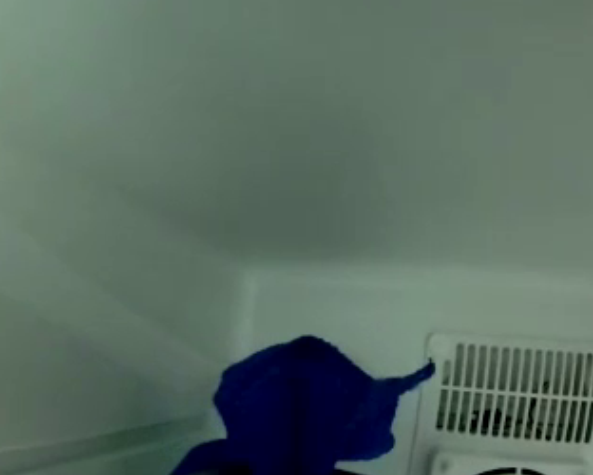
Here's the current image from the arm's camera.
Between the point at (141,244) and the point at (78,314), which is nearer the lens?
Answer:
The point at (78,314)
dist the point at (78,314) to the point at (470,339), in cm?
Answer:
18.0 centimeters
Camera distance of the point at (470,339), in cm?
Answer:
12.9 centimeters
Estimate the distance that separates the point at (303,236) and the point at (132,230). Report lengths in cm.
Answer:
7.5 centimeters
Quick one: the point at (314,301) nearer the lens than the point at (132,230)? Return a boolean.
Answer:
False
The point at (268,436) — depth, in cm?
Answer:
8.0 centimeters
